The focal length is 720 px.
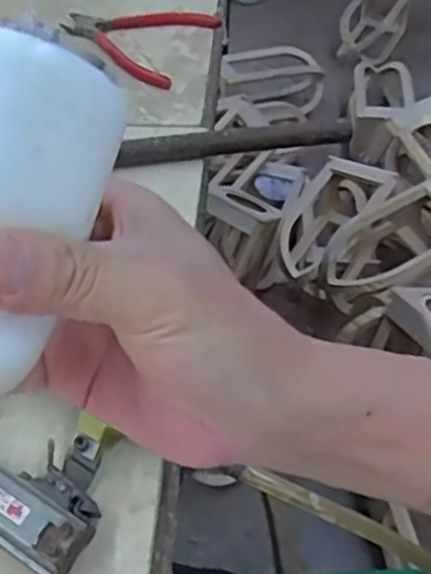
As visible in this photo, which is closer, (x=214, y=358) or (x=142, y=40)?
(x=214, y=358)

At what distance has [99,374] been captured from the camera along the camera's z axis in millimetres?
237

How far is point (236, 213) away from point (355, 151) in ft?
1.634

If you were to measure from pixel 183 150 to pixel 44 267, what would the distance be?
15.56 inches

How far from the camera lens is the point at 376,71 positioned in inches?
65.99

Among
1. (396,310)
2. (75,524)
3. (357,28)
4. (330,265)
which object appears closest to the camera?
(75,524)

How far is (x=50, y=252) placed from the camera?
0.611 ft

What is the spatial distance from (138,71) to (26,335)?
0.502 meters

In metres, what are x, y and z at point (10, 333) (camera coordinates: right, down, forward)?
(-0.055, 0.013, 0.189)

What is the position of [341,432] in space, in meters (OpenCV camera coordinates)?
(0.041, 0.047, 0.239)

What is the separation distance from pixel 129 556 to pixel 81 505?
0.037 meters

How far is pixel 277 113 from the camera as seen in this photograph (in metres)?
1.478

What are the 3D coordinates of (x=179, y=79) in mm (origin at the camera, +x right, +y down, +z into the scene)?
(-32, -186, 643)

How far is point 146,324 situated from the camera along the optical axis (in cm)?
19.8

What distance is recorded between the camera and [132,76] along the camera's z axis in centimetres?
64.4

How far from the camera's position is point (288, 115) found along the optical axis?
1.502m

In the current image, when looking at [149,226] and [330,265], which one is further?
[330,265]

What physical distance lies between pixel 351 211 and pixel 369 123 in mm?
218

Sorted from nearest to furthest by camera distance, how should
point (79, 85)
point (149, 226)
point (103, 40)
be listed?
point (79, 85) → point (149, 226) → point (103, 40)

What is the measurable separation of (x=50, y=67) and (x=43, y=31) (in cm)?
49.6

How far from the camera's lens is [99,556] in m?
0.379

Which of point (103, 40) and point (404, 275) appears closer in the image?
point (103, 40)

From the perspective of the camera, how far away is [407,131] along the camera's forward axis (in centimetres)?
125.6
